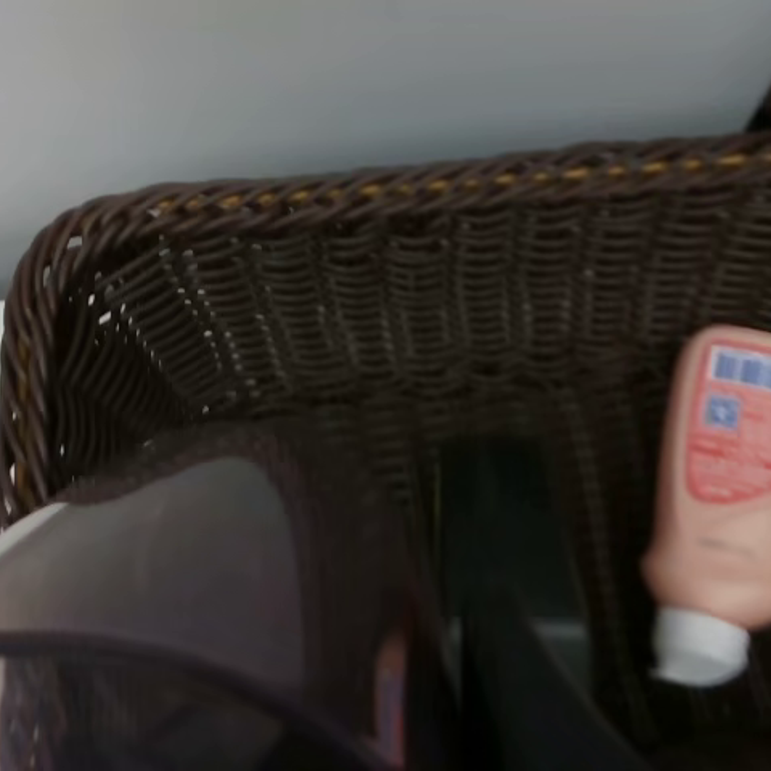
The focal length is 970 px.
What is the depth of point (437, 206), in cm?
28.5
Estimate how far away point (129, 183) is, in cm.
35.9
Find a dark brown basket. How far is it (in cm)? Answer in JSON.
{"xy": [412, 309], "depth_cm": 32.6}
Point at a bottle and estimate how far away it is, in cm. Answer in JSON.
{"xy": [758, 397], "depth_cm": 31.1}
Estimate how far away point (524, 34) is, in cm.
30.7
